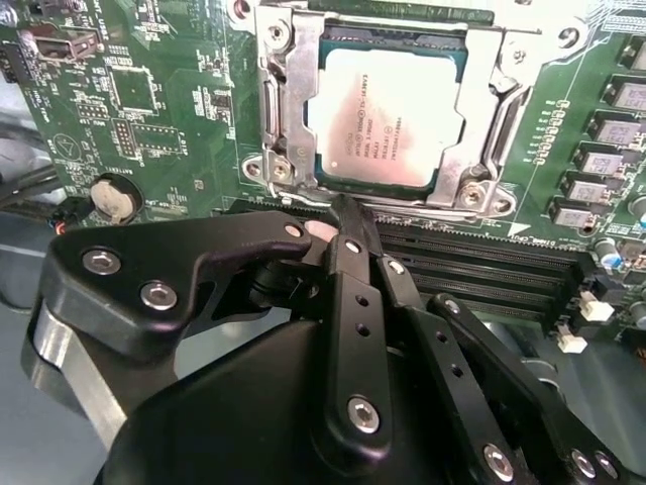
farthest of the point at (576,430) and the point at (322,116): point at (322,116)
farthest of the point at (81,197) and the point at (370,340): point at (81,197)
farthest of the point at (602,130) and the point at (442,379): point at (602,130)
the point at (262,302) camera range (mm): 109
Distance (the point at (576,430), the point at (602,130)) (mm): 85
